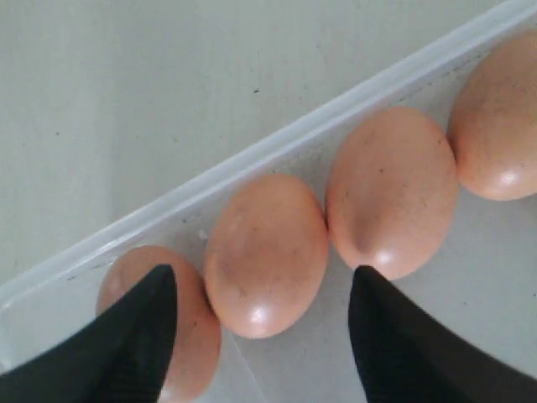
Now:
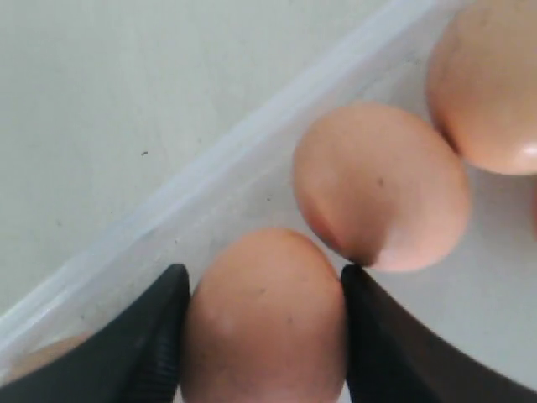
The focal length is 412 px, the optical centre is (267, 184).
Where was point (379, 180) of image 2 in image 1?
[492, 136]
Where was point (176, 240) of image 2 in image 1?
[272, 169]
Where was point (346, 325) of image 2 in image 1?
on the gripper
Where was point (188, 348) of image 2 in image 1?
on the gripper
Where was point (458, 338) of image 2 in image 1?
[510, 297]
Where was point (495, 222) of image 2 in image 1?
out of view
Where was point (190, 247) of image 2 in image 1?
hidden
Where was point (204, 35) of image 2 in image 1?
out of view
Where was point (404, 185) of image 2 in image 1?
[513, 145]
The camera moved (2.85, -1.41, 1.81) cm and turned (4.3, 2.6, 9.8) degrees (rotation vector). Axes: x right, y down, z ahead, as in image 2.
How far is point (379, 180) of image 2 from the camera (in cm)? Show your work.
Same point in image 1: (492, 136)
Lens distortion: small
Corrected for the turn = (492, 136) rotated by (-4.3, -2.6, -9.8) degrees = (458, 133)
Disparity in x = 458 − 379 = 79 px
Pixels from centre = 458 − 267 = 191 px
Depth = (focal length × move right − pixels from centre × move ahead) / disparity = (412 × 2.85 − 191 × 1.81) / 79 = (1174.2 − 345.71) / 79 = 828.49 / 79 = 10.5 cm
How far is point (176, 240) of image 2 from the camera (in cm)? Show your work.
Same point in image 1: (272, 169)
Lens distortion: small
Corrected for the turn = (272, 169) rotated by (-4.3, -2.6, -9.8) degrees = (253, 201)
Disparity in x = 253 − 176 = 77 px
Pixels from centre = 253 − 267 = -14 px
Depth = (focal length × move right − pixels from centre × move ahead) / disparity = (412 × 2.85 − (-14) × 1.81) / 77 = (1174.2 − (-25.34)) / 77 = 1199.54 / 77 = 15.6 cm
